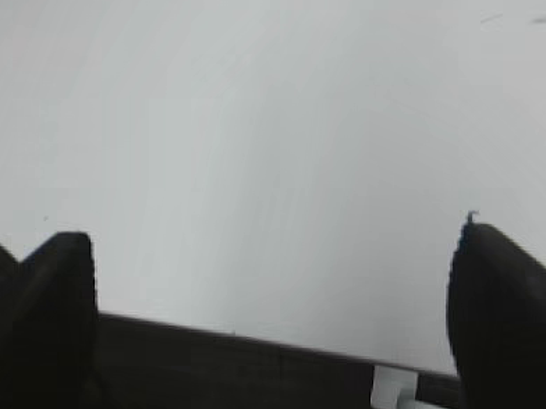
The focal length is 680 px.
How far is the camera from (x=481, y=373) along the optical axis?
11.0cm

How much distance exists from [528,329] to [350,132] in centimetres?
23.8

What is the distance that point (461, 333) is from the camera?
11.7 cm

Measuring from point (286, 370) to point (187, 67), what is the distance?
0.696m

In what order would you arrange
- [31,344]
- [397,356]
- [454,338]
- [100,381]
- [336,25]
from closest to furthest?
1. [31,344]
2. [454,338]
3. [397,356]
4. [336,25]
5. [100,381]

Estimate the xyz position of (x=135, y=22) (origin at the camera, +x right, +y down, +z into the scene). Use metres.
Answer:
(-0.069, -0.091, 0.338)

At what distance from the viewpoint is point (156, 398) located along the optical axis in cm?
94.8

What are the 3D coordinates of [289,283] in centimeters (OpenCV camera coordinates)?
(0.7, 3.5, 30.9)

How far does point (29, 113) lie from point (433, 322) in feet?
0.691

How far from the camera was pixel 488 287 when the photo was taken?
0.342ft

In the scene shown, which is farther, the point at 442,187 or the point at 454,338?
the point at 442,187

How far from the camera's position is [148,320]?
0.307 meters

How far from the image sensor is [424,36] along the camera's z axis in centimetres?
33.6

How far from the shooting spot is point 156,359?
3.153ft

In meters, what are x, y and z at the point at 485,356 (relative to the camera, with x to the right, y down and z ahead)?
(0.033, 0.023, 0.108)

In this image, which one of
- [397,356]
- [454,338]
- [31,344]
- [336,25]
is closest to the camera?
[31,344]

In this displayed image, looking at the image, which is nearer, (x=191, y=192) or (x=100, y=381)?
(x=191, y=192)

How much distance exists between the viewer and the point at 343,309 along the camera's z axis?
0.306m

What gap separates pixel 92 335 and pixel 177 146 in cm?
21.0

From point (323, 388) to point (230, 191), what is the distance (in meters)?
0.691

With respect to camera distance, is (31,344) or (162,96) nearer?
(31,344)

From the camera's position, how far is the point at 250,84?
330 millimetres
